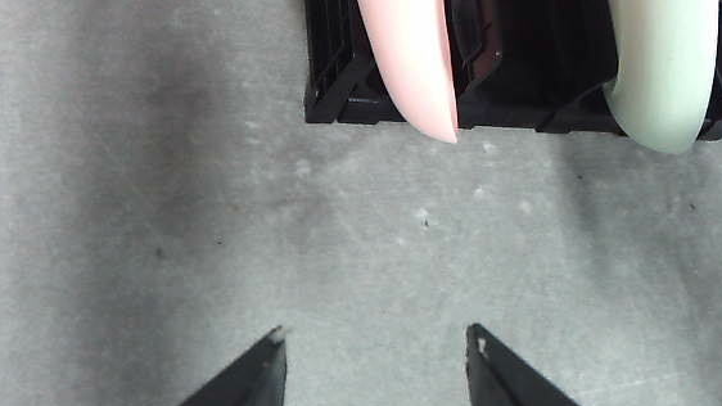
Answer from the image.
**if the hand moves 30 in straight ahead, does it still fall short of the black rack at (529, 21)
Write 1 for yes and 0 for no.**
0

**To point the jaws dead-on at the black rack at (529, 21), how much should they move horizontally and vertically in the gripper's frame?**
Right 3.9 in; up 2.0 in.

